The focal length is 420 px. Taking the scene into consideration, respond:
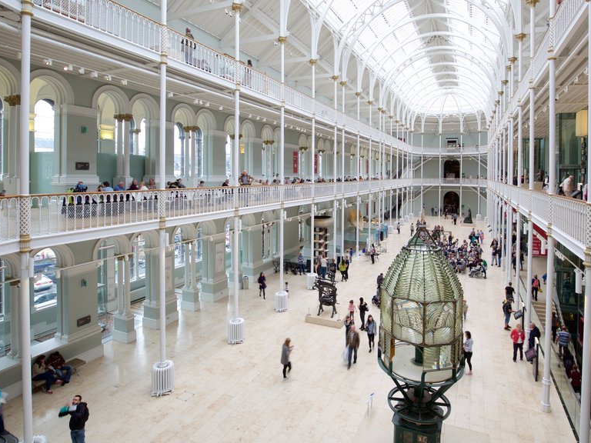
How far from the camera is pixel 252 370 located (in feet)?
37.7

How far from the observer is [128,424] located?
29.9 feet

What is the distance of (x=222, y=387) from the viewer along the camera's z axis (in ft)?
34.7

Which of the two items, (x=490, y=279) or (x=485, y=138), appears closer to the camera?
(x=490, y=279)

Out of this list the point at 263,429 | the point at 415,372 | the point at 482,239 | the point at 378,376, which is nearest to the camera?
the point at 415,372

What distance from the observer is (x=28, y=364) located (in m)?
7.57

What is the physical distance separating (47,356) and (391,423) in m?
9.33

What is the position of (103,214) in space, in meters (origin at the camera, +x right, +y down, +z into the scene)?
(-4.33, -0.15, 9.87)

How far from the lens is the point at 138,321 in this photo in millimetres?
16084

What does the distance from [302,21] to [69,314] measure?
17225 mm

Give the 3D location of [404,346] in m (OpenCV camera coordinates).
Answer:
(1.25, 1.43, 4.74)

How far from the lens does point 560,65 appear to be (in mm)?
9144

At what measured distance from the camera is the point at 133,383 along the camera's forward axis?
440 inches

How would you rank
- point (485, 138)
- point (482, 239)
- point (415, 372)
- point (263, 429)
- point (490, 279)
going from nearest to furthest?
1. point (415, 372)
2. point (263, 429)
3. point (490, 279)
4. point (482, 239)
5. point (485, 138)

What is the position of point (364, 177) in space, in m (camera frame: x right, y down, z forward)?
(5.90, -3.77, 35.57)

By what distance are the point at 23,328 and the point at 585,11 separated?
416 inches

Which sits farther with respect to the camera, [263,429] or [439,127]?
[439,127]

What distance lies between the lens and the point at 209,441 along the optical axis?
8.38 meters

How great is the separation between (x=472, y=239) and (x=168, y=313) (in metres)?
19.9

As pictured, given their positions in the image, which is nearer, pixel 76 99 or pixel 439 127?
pixel 76 99

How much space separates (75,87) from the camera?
12709 mm

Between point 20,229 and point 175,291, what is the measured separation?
12655 millimetres

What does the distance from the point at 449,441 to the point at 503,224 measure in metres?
19.4
